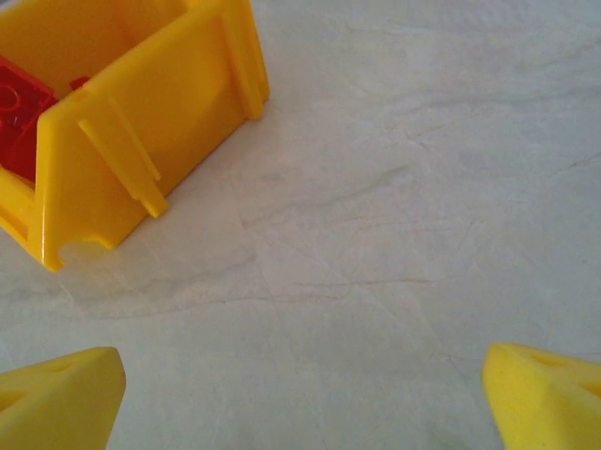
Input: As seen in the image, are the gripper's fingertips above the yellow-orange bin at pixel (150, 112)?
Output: No.
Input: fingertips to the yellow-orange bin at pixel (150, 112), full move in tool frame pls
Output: In the end effector's frame, the offset from the fingertips to the yellow-orange bin at pixel (150, 112) is 0.07 m left, 0.04 m up and 0.11 m forward.
